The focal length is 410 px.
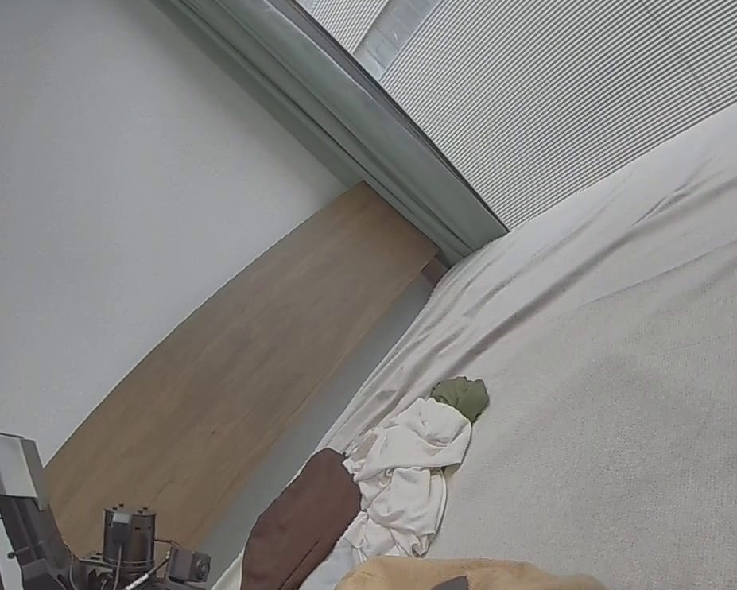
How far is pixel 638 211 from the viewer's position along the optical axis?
61.6 cm

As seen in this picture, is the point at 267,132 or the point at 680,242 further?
the point at 267,132

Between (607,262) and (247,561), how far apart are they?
2.493 ft

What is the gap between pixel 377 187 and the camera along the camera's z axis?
1.51m

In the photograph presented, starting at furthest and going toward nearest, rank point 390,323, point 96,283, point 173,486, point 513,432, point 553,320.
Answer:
1. point 390,323
2. point 96,283
3. point 173,486
4. point 553,320
5. point 513,432

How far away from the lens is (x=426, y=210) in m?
1.44

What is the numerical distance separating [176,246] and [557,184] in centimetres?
117.6

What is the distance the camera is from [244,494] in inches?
38.60

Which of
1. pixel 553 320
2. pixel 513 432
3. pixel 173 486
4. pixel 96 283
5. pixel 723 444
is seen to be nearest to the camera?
pixel 723 444

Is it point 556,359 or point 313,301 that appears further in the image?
point 313,301

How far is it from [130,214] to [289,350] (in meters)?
0.63

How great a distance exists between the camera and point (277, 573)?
0.52 m

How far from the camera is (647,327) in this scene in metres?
0.36

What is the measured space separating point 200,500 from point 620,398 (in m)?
0.95

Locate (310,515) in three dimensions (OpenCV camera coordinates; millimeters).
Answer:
(-100, 325, 574)

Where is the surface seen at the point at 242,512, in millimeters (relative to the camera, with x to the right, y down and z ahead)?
(-340, 529, 957)

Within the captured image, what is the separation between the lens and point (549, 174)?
1226 millimetres

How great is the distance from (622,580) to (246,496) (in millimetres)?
982

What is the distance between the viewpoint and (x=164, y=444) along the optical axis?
0.94 meters

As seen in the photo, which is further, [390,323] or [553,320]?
[390,323]

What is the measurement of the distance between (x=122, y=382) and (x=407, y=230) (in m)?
1.03

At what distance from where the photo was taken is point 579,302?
0.53m

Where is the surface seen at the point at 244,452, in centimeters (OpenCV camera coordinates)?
(-32.4, 38.1, 99.4)
